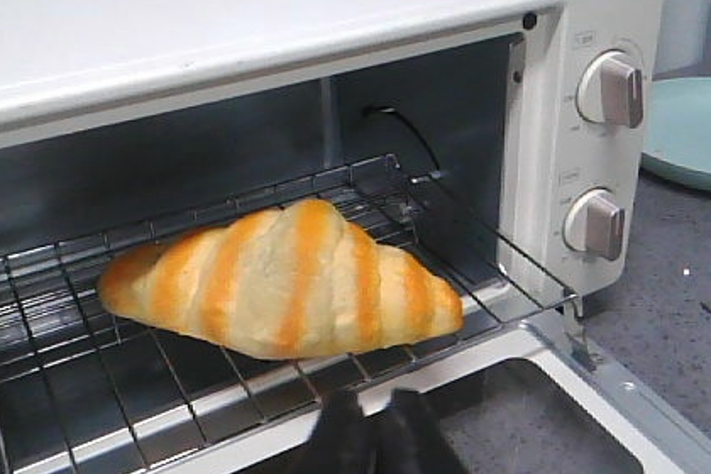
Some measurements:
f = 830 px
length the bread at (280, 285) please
5.5 in.

